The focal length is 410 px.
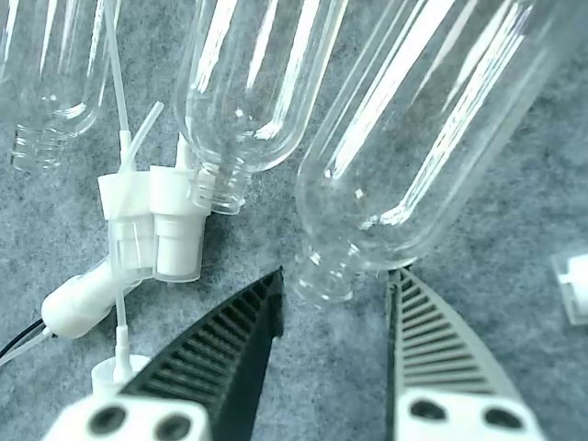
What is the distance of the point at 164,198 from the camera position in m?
0.14

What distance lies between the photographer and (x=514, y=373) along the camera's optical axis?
0.354ft

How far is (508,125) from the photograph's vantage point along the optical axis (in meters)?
0.10

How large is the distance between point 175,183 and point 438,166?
86mm

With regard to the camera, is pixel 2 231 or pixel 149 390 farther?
pixel 2 231

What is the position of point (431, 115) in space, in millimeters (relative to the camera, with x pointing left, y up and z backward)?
(-37, 28, -112)

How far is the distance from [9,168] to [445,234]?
20.0 cm

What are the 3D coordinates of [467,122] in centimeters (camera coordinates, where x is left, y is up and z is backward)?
(-4.5, 2.5, -10.9)

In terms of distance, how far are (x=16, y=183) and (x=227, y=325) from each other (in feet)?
0.51

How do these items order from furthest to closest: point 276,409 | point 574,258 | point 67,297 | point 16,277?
point 16,277
point 67,297
point 276,409
point 574,258

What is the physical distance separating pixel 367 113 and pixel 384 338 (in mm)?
66

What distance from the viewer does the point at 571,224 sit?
10.0 cm

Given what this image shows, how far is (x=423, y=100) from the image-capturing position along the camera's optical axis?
11.2 cm

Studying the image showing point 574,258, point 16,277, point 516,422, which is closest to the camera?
point 516,422

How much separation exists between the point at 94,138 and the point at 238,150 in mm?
76

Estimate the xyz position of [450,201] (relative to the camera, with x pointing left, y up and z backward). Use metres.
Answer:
(-0.042, 0.005, -0.111)

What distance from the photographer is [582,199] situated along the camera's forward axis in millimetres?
99

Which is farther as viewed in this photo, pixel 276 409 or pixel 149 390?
pixel 276 409

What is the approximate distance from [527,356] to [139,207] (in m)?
0.13

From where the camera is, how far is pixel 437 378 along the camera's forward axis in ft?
0.27

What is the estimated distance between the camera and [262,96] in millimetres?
131

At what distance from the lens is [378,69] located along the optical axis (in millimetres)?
116

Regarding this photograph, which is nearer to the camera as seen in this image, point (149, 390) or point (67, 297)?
point (149, 390)
